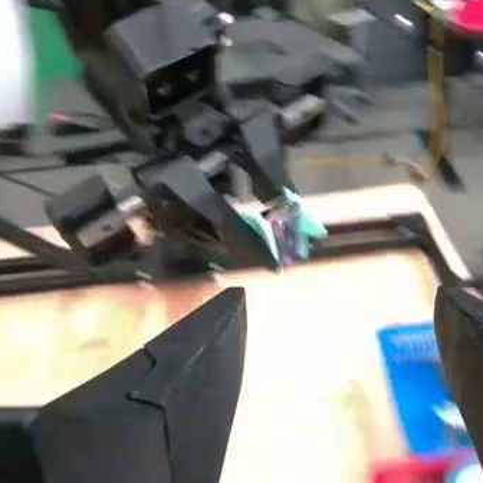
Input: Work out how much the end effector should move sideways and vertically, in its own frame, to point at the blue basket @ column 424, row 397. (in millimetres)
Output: right: 120, down: 296
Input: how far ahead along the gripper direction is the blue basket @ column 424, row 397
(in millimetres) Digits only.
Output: 307
